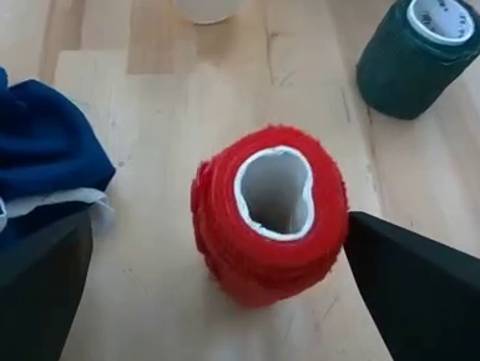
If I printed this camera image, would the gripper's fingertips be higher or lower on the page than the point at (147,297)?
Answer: higher
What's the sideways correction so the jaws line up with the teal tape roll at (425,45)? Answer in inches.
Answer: 4.1 in right
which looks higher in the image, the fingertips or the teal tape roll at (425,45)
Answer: the teal tape roll at (425,45)
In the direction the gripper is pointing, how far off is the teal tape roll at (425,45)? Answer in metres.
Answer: 0.098 m
